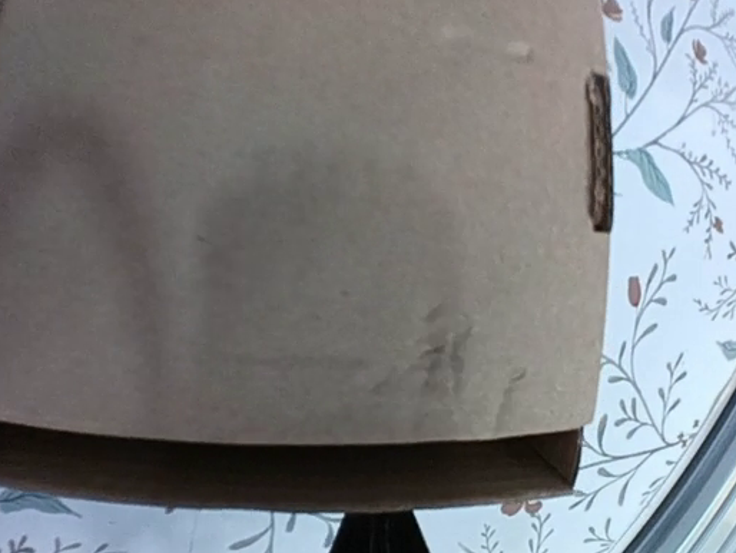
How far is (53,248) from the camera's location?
0.196 feet

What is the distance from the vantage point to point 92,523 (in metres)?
0.113

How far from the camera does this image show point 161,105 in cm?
6.0

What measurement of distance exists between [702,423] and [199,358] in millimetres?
206

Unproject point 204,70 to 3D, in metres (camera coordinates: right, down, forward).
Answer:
(-0.023, -0.028, 0.061)

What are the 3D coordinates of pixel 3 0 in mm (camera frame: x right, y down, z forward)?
(-58, -43, 54)

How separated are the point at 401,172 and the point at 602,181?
0.034 meters

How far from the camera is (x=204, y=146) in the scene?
0.062 meters

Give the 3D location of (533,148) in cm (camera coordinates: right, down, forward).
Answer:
(2.5, -1.9, 7.0)

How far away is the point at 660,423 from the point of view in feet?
0.536

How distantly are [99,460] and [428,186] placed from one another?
7.2 cm

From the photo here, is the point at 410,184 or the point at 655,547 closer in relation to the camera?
the point at 410,184

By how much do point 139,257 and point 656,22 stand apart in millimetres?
207

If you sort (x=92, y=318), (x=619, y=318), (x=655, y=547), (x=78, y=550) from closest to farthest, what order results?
(x=92, y=318) < (x=78, y=550) < (x=619, y=318) < (x=655, y=547)

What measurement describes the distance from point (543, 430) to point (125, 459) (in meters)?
0.071

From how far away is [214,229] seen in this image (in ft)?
0.206

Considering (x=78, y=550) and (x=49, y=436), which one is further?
(x=78, y=550)

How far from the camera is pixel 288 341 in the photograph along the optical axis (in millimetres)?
65

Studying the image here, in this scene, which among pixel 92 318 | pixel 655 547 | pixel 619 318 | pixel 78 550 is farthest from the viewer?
pixel 655 547

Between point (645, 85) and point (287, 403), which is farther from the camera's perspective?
point (645, 85)

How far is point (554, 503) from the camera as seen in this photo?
15.1 cm

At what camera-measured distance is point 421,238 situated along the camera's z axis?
0.067 meters
